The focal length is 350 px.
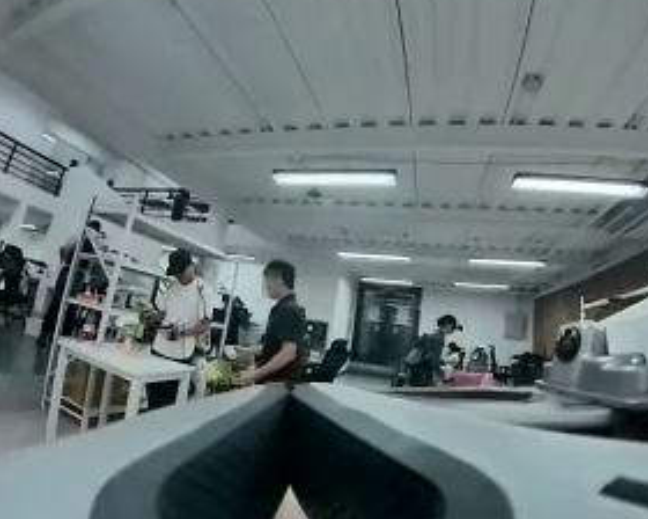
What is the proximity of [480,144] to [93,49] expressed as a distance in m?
3.117

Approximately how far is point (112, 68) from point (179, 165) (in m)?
1.558

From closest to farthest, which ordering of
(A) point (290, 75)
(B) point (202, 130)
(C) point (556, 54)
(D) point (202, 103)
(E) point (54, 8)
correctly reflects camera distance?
(E) point (54, 8) → (C) point (556, 54) → (A) point (290, 75) → (D) point (202, 103) → (B) point (202, 130)

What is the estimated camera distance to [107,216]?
2.800 meters

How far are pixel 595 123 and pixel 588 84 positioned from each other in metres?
0.537

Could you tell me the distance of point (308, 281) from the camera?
5.499m

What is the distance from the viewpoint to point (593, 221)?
12.936 feet

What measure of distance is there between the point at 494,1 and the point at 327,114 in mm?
1543

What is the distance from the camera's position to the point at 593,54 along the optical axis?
5.456 ft

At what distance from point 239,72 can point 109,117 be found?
4.732 ft

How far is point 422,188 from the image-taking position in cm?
399.2

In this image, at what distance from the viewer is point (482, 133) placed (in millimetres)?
2608

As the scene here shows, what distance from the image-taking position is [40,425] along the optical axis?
6.770 feet

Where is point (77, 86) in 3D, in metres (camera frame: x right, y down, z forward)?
(-2.066, -1.424, 2.289)

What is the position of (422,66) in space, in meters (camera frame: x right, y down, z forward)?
(0.667, -1.242, 2.047)

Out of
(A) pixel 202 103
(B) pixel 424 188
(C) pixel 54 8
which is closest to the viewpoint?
(C) pixel 54 8

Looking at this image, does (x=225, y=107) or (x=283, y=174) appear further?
(x=283, y=174)

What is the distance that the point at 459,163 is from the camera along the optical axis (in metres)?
3.267

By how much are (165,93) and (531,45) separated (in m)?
2.751

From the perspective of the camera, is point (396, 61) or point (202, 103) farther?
point (202, 103)

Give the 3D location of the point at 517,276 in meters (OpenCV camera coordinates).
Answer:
(3.151, 0.332, 5.434)

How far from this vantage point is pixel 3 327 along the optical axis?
3.393m

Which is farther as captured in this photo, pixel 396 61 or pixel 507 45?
pixel 396 61
